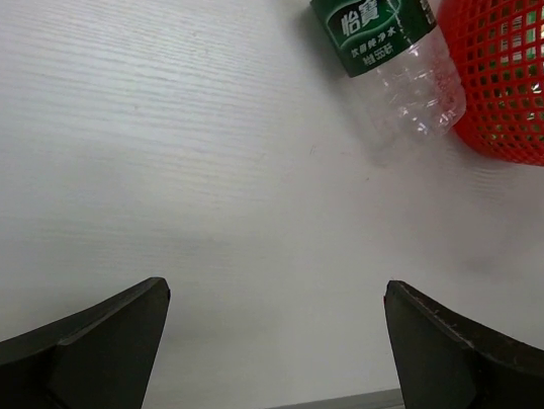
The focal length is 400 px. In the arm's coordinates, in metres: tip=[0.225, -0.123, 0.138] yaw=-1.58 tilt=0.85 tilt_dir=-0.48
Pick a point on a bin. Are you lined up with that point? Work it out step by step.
Bin: pixel (539, 88)
Where the gripper would land if lowered vertically: (193, 241)
Gap right in the image ≈ 0.211 m
Gap up in the image ≈ 0.102 m
Image right, in the arm's axes = (cos(yaw), sin(yaw)) = (cos(-1.58), sin(-1.58)) = (-0.009, -1.000)
Image up, in the arm's axes = (-sin(yaw), cos(yaw)) = (1.000, -0.009)
Move = gap right · image right + gap up · image up = 0.211 · (-0.009, -1.000) + 0.102 · (1.000, -0.009) = (0.100, -0.212) m
Target = tip + move = (0.225, -0.123) + (0.100, -0.212) = (0.325, -0.335) m
Length of the move = √(0.100² + (-0.212)²) = 0.234 m
Lined up (within 0.02 m)? 0.234 ≥ 0.02, so no
